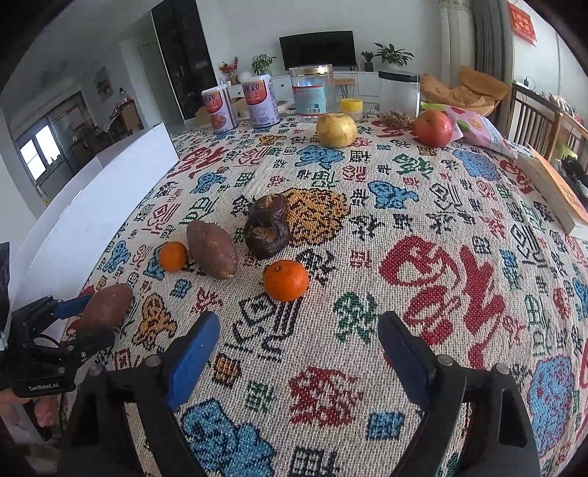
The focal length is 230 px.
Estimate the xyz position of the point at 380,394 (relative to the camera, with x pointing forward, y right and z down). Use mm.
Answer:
(115, 53, 90)

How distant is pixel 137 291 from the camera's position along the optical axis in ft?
0.654

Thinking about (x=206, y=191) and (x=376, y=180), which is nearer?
(x=376, y=180)

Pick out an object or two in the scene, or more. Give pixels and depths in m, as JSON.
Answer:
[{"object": "small orange mandarin", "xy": [286, 279], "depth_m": 0.159}, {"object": "yellow pear-like fruit", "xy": [336, 129], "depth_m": 0.291}, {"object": "red apple", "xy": [433, 128], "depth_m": 0.270}]

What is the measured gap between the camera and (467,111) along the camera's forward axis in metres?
0.295

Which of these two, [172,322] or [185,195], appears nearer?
[172,322]

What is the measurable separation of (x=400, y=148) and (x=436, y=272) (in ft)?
0.769

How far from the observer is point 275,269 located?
164 mm

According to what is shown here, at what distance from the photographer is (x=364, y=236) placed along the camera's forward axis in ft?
0.657

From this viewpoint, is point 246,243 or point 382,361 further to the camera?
point 246,243

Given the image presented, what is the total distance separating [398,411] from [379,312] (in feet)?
0.245

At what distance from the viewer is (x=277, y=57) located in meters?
2.001

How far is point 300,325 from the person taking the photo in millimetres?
157

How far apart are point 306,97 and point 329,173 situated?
23.0 cm

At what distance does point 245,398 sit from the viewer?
127 millimetres

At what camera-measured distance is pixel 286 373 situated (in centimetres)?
13.6

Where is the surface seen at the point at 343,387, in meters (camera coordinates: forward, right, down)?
(0.124, 0.030, 0.087)

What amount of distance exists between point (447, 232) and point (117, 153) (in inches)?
19.85
